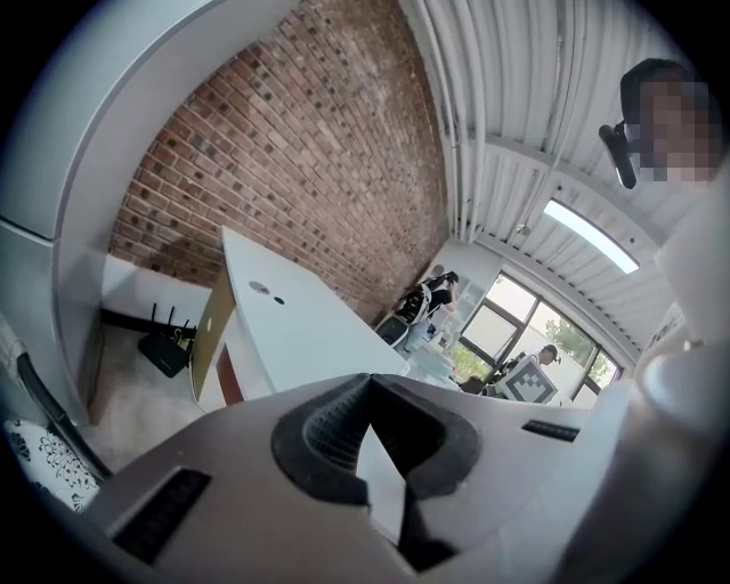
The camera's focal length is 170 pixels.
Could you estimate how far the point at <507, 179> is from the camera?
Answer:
It's about 158 centimeters away.
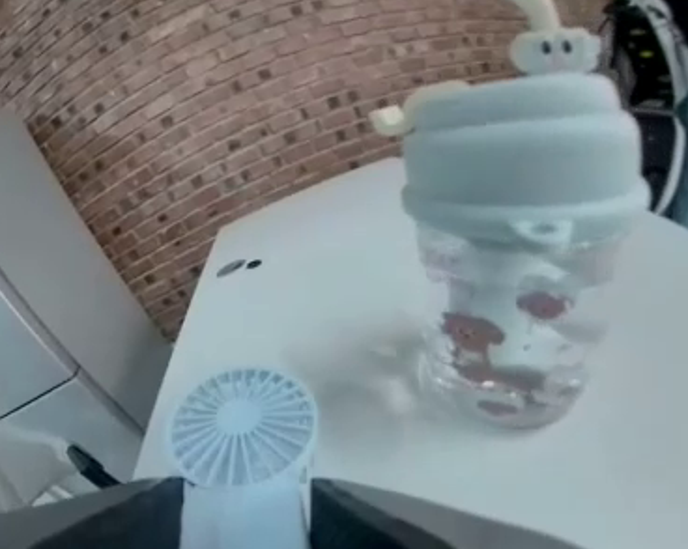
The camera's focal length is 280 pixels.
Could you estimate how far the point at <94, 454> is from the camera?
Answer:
It's about 48 centimeters away.
